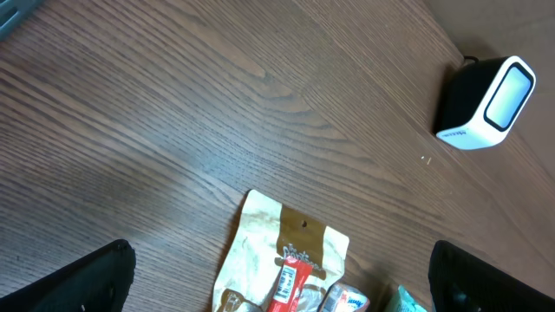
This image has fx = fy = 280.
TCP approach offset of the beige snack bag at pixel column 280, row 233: 15.3 cm
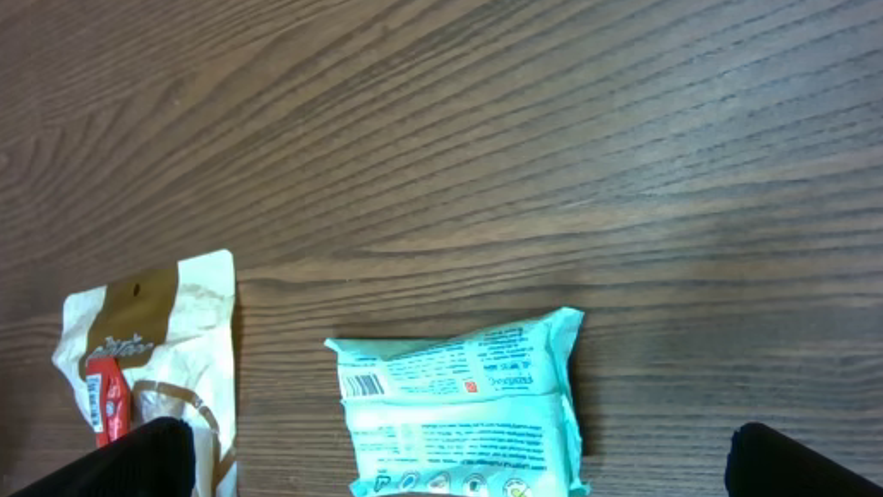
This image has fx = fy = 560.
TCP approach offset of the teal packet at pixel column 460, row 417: 11.2 cm
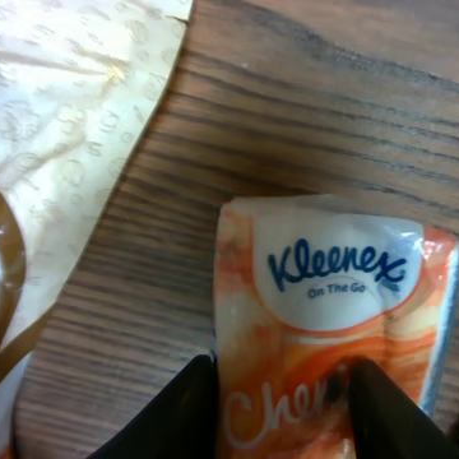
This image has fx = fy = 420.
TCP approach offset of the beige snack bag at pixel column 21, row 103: 1.5 cm
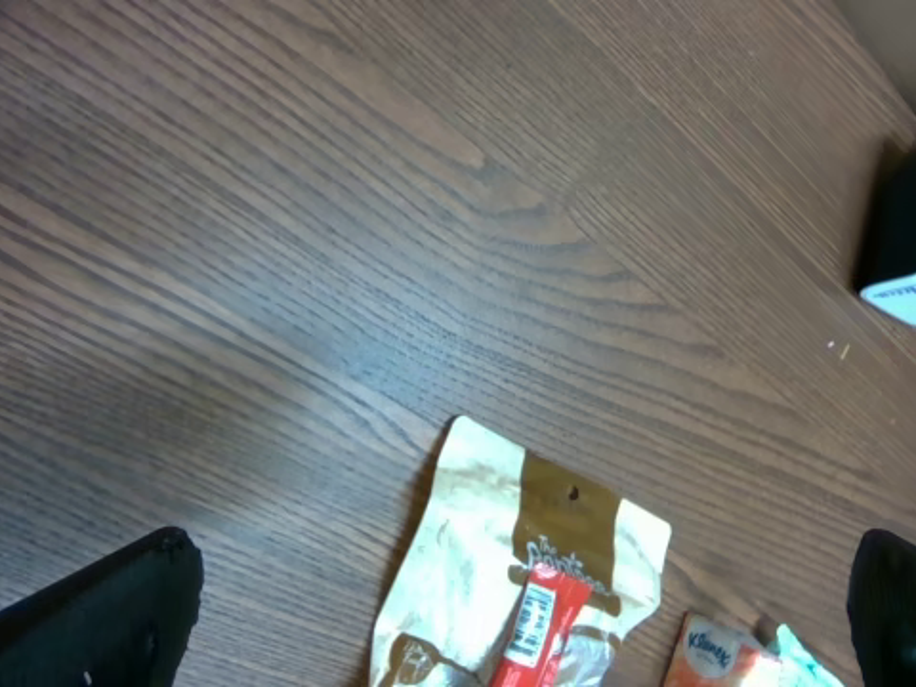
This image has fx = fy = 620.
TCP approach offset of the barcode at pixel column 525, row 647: 11.2 cm
